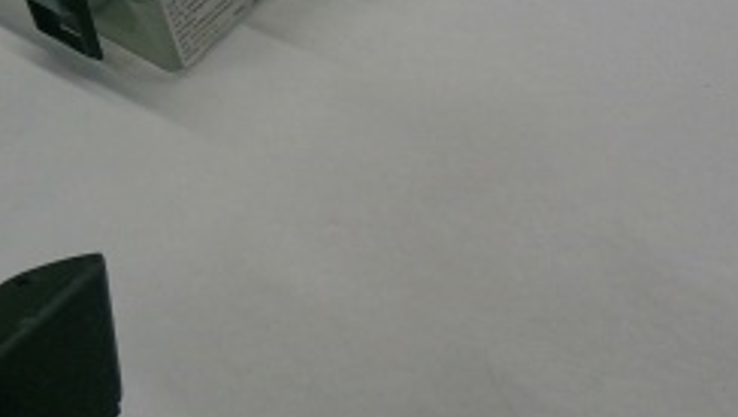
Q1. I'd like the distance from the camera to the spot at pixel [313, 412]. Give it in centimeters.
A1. The camera is 15.6cm from the spot at pixel [313, 412].

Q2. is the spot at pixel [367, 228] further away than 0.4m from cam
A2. no

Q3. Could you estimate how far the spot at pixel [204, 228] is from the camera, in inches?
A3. It's roughly 7.3in from the lens.

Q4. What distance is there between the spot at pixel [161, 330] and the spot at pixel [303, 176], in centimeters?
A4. About 5.9cm.

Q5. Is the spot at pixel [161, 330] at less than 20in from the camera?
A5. yes

